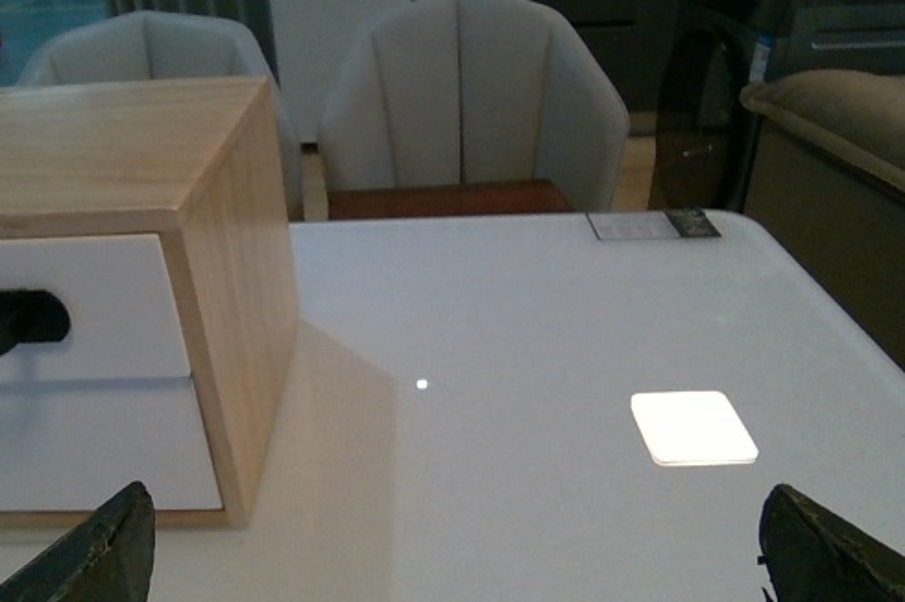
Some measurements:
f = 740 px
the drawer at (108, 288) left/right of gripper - left
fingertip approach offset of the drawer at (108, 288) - 24.4 cm
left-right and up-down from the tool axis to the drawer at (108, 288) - left: 14.7 cm, then down: 8.4 cm
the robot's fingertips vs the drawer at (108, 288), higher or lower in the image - lower
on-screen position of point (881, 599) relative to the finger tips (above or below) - below
